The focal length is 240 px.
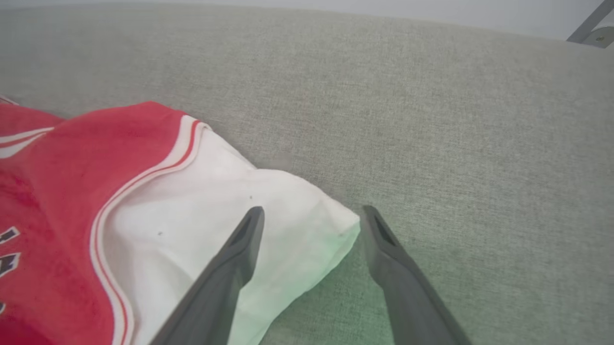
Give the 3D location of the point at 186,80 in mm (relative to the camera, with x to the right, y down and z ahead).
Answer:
(-100, -76, 197)

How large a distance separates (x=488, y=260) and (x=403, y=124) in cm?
9.7

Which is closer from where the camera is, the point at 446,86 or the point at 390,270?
the point at 390,270

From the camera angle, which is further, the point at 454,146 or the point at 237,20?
the point at 237,20

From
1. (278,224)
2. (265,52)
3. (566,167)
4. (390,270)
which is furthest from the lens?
(265,52)

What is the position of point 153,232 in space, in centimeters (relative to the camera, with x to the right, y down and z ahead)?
(-8.6, 3.5, 13.1)

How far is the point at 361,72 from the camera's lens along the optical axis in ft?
0.624

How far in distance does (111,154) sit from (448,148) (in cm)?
22.5

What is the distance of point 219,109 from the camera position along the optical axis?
18.0 centimetres

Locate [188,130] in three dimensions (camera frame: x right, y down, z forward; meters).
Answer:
(-0.078, -0.027, 0.156)

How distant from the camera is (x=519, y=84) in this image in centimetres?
18.2

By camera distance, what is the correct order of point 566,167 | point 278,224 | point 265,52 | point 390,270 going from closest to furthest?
point 390,270 < point 278,224 < point 566,167 < point 265,52

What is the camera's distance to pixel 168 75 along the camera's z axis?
0.201 metres

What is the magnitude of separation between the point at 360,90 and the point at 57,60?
308 millimetres

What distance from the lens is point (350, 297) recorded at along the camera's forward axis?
0.129 meters

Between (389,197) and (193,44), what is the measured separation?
0.219 meters

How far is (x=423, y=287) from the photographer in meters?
0.065

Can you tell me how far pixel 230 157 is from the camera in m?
0.148

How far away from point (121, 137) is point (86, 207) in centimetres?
5.0

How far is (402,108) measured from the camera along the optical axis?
173 millimetres

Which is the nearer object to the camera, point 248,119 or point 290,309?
point 290,309

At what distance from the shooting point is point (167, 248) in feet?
0.420

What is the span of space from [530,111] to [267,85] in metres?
0.199
